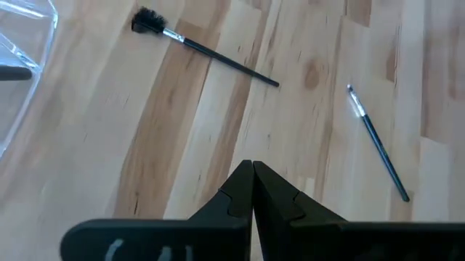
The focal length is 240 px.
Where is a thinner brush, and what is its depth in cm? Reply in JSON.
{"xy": [360, 109], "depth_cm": 26.3}
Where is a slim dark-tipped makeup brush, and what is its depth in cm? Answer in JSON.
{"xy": [149, 21], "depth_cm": 21.9}
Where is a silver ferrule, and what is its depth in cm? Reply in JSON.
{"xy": [168, 32], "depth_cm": 22.3}
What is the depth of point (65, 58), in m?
0.198
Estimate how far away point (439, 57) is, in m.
0.321
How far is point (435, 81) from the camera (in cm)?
30.9
